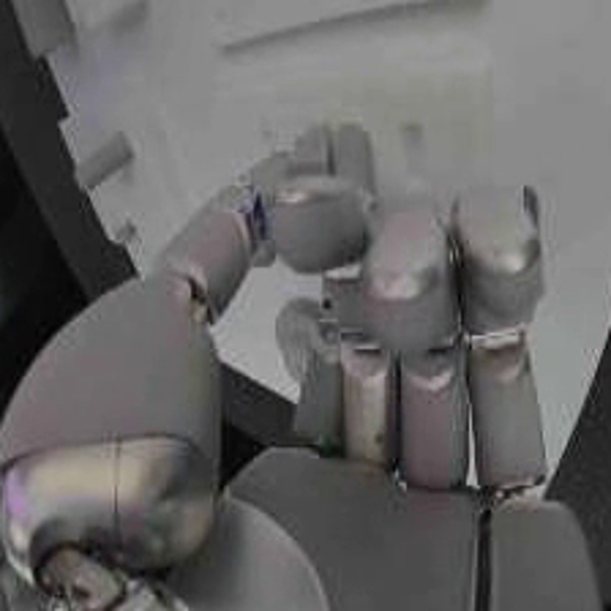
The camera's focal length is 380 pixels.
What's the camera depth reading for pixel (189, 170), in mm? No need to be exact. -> 199
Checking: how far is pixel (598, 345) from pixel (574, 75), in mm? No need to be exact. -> 84
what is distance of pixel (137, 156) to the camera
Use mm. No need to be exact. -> 204
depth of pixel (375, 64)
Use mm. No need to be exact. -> 108
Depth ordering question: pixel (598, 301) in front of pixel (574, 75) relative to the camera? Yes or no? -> No.
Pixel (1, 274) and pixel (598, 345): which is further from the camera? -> pixel (1, 274)
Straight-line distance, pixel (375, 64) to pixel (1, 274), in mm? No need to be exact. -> 1227
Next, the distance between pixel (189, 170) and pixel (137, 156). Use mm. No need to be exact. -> 39
